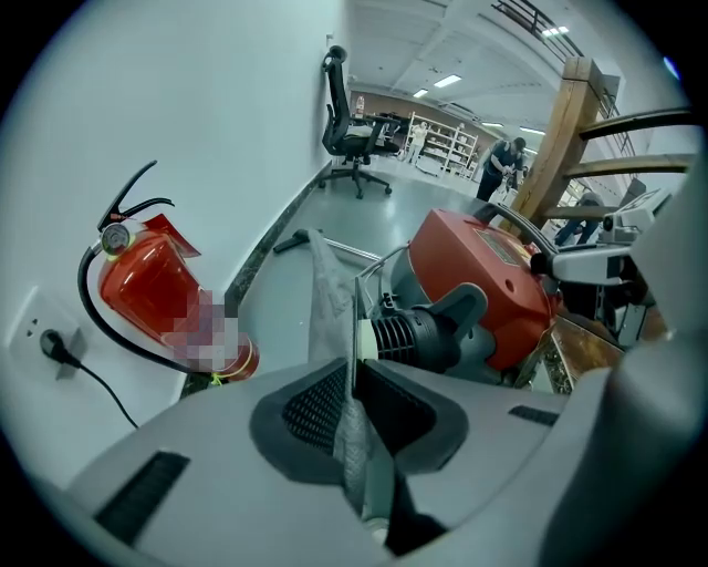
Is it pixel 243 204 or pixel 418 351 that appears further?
pixel 243 204

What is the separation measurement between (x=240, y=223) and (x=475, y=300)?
2.075ft

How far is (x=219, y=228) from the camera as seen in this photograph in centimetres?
38.2

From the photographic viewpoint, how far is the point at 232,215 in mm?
429

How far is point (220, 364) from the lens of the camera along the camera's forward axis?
270 mm

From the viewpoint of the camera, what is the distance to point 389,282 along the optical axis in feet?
0.803

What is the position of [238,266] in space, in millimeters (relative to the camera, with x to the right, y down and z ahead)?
(-394, -49, 499)

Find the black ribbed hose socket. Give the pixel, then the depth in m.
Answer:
(426, 331), 0.119 m

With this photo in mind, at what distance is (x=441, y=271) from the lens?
0.152 metres

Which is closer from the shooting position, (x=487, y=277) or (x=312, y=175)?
(x=487, y=277)

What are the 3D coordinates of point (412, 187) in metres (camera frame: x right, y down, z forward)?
(0.694, -1.123, 1.806)

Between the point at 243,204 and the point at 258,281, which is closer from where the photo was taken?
the point at 243,204

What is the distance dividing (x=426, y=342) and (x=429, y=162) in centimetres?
580.3

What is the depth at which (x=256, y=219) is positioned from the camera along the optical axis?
0.571m

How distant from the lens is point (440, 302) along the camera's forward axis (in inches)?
4.81

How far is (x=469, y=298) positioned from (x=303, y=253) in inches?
27.92

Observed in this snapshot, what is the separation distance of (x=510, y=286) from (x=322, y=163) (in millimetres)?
1874

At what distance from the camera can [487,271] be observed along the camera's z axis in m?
0.111
